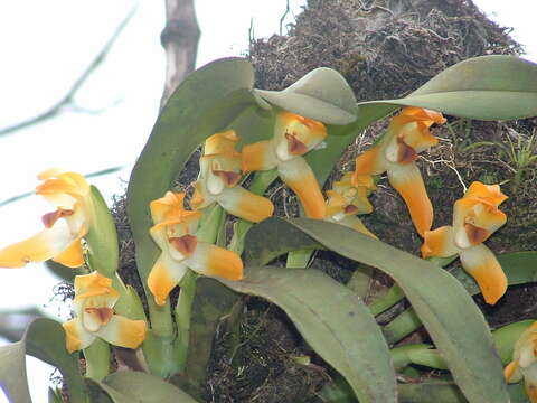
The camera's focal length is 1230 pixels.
- In the real world, how wide is the green leaf at <181, 139>?
- 0.035 meters
- check: width of the clump of orchid flower at <403, 160> < 0.071 meters? True or false?
- True
- Longest side of the clump of orchid flower at <403, 160> — how long?
- 0.054 meters
- Estimate depth: the green stem at <185, 316>.
- 0.517 meters
